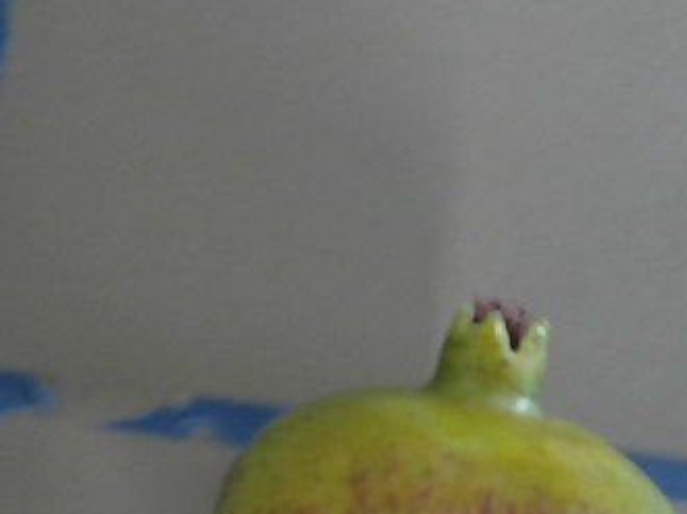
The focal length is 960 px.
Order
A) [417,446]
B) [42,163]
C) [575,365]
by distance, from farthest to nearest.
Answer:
[575,365], [42,163], [417,446]

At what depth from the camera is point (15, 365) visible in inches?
8.30

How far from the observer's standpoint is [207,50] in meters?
0.216

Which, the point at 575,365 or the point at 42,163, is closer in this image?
the point at 42,163

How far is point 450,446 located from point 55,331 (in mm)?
104

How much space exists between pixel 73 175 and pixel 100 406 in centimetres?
5.1

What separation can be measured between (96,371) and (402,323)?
6.9 centimetres

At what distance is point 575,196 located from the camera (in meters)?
0.230

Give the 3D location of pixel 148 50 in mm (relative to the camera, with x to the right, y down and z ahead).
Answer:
(-44, -46, 214)

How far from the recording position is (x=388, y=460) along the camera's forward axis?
0.143 metres

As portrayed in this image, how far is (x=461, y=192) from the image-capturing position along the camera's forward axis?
0.740ft

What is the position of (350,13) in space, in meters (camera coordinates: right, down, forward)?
(0.002, -0.057, 0.220)

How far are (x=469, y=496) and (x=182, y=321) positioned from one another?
0.096 meters

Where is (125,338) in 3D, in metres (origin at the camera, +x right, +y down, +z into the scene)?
(-0.048, 0.018, 0.214)

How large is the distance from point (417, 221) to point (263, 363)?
0.156 feet

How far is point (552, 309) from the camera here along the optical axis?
23.0 cm

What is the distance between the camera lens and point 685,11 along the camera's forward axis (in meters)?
0.233

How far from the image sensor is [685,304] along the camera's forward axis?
0.235 m

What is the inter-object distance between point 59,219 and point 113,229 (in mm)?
12

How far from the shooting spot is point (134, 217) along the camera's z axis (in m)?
0.214

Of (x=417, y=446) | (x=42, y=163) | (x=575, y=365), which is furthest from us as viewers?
(x=575, y=365)

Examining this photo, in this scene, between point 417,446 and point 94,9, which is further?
point 94,9
